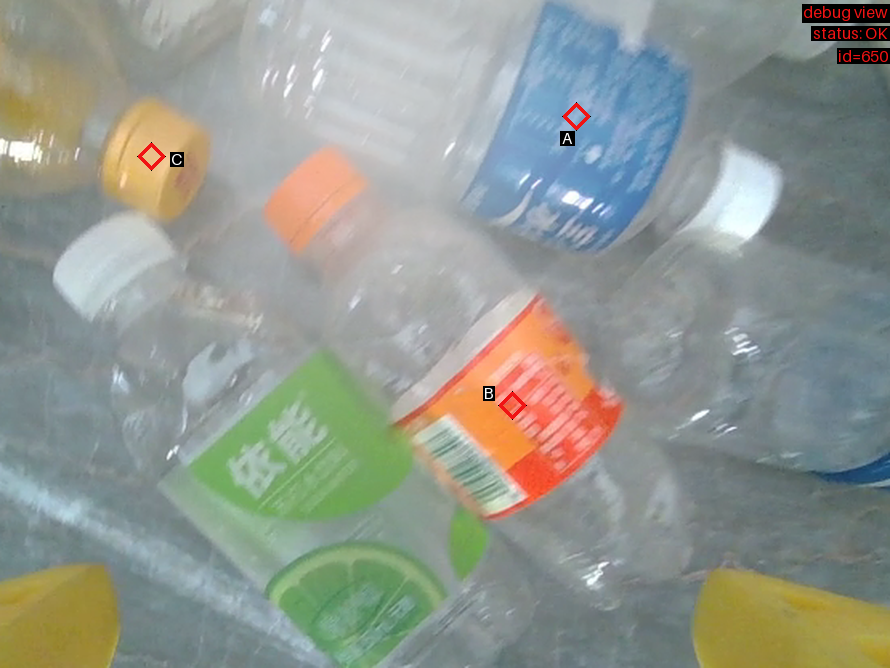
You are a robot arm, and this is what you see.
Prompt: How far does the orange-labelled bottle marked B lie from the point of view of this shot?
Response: The depth is 16.7 cm.

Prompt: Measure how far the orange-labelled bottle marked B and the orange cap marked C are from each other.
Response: 11.9 cm

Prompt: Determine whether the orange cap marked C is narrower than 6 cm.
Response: Yep.

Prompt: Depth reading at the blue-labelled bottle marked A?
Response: The depth is 16.2 cm.

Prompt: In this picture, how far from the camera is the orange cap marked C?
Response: The depth is 17.1 cm.

